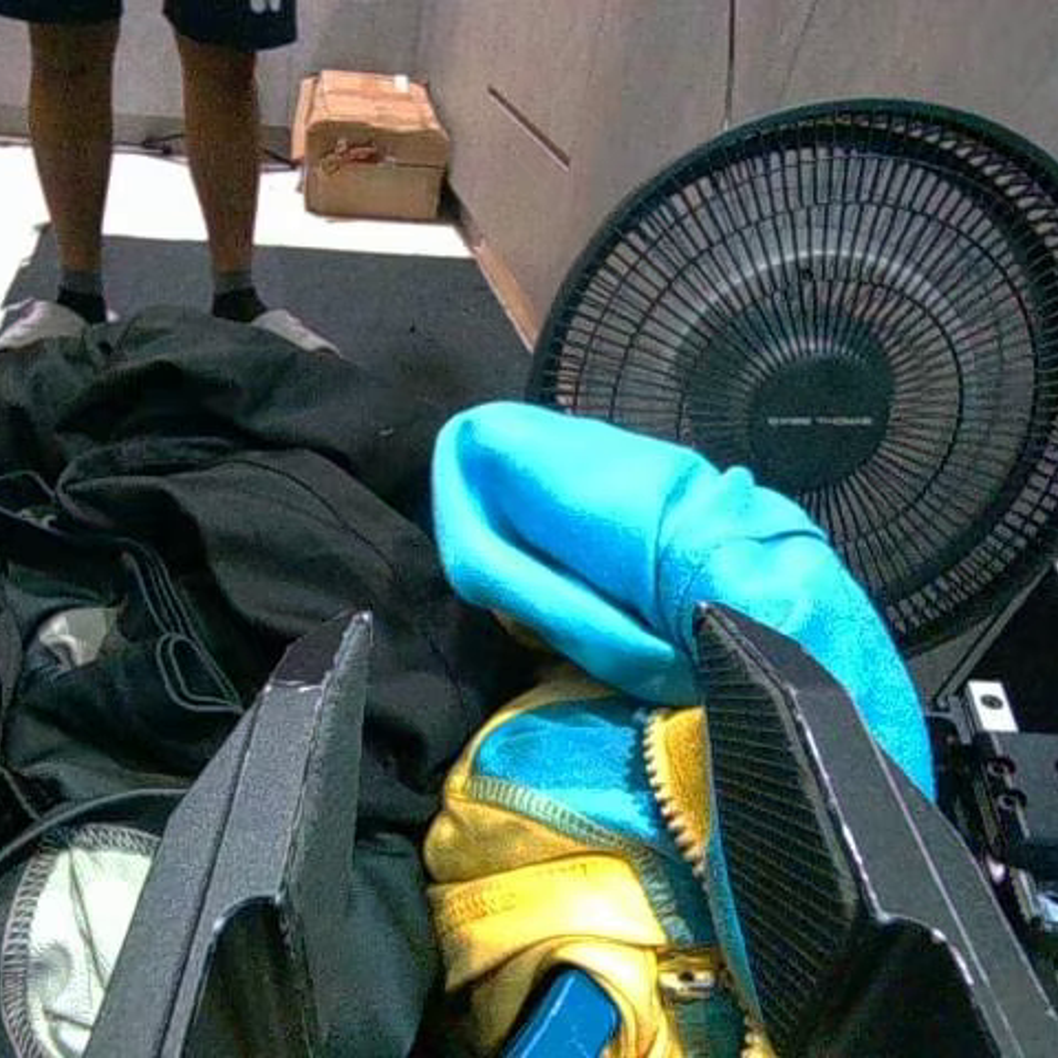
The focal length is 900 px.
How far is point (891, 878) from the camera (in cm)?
6.9
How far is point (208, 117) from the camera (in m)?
1.236
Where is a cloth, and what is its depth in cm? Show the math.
Pixel: (594, 530)
Opposite edges: (434, 496), (898, 653)
Size in the image = √((898 − 434)² + (653 − 496)²) = 490 px
Real size ≈ 11.4 cm
Distance from the camera = focal length × real size ÷ size in the image = 900 × 11.4 ÷ 490 = 20.9 cm
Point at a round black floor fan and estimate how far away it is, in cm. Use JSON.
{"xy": [854, 303], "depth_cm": 50.7}
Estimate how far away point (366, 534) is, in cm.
29.0
